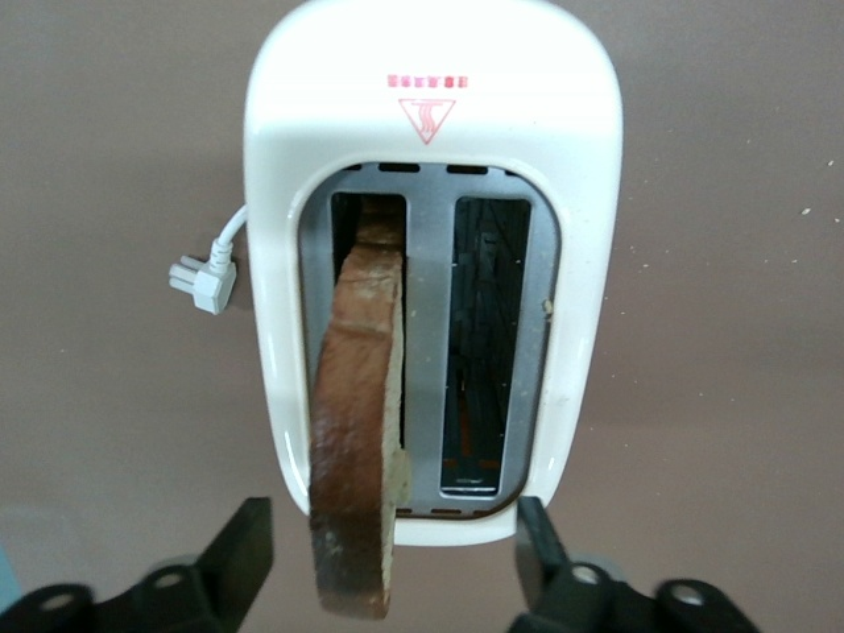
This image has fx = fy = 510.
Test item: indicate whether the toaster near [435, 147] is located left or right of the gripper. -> From what I can see, right.
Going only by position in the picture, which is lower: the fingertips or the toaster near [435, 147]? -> In the picture, the fingertips appear lower than the toaster near [435, 147].
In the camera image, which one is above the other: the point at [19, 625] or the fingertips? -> In the camera image, the fingertips are above the point at [19, 625].
